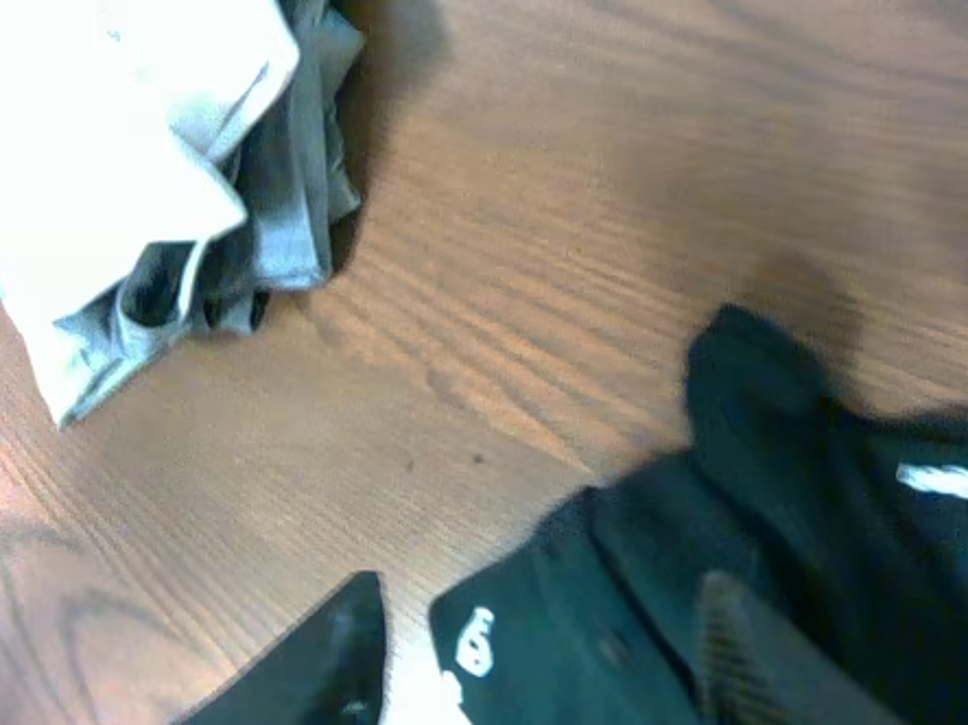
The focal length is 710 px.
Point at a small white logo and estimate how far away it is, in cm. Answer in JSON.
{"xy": [473, 645], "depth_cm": 26.3}
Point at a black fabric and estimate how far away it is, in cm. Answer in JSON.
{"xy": [881, 560], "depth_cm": 24.0}
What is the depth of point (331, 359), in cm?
38.9
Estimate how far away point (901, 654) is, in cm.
22.4
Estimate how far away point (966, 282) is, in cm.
27.0
